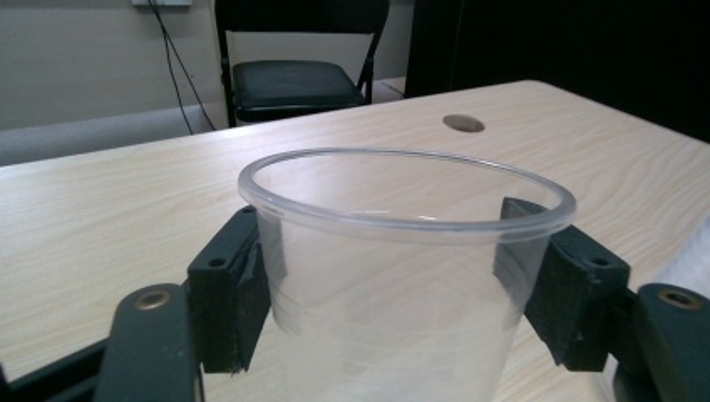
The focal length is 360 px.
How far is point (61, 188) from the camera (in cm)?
26.8
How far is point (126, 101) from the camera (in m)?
1.193
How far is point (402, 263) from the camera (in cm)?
6.0
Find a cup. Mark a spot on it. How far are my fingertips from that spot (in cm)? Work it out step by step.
Where the fingertips would meet: pixel (388, 222), depth ≈ 11.2 cm
Cup: pixel (401, 280), depth ≈ 6.1 cm
Forward = object depth - fingertip depth = 6.1 - 11.2 = -5.1 cm
Right of the fingertips ≈ -0.3 cm
Down from the fingertips ≈ 0.7 cm
Total distance = sqrt(forward^2 + right^2 + down^2) = sqrt((-5.1)^2 + (-0.3)^2 + 0.7^2) = 5.2 cm
